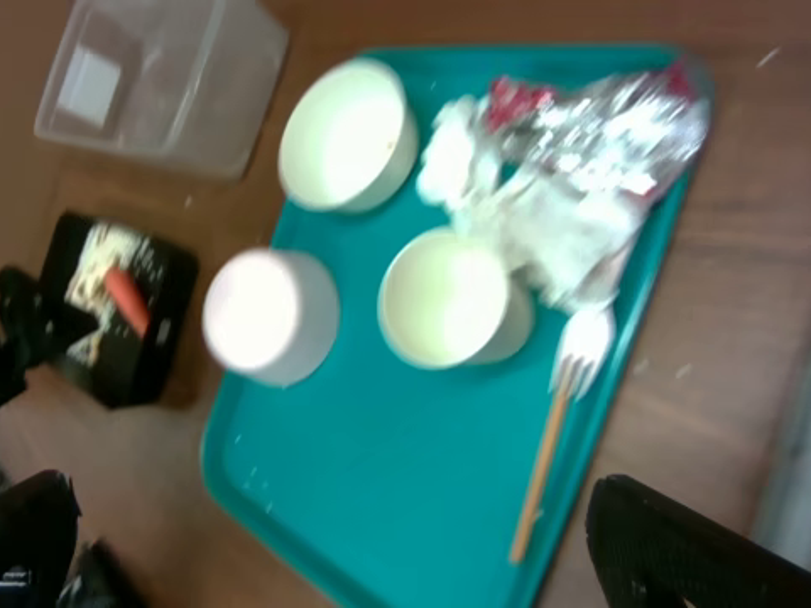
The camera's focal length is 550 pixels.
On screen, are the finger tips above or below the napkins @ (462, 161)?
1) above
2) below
2)
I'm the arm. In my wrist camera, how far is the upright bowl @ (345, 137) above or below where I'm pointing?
5 millimeters up
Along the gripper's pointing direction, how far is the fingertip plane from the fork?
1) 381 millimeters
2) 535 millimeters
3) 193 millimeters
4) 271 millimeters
3)
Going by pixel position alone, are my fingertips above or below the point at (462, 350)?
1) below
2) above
1)
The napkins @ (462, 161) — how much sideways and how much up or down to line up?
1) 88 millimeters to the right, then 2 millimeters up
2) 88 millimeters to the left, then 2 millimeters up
1)
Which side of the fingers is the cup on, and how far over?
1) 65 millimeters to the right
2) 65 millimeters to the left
1)
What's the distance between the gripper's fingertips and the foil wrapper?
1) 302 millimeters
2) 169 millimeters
1)
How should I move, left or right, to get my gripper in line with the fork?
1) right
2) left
1)
